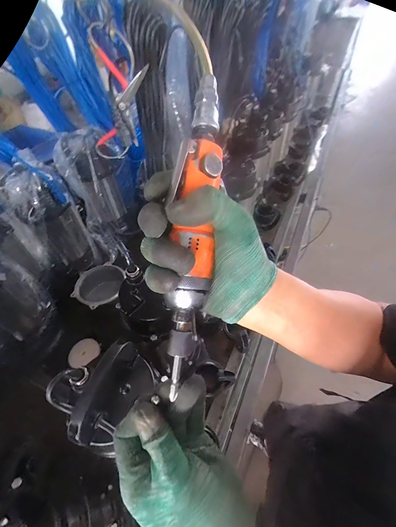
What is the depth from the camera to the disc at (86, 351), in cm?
67.3
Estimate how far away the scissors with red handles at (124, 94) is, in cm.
45.6
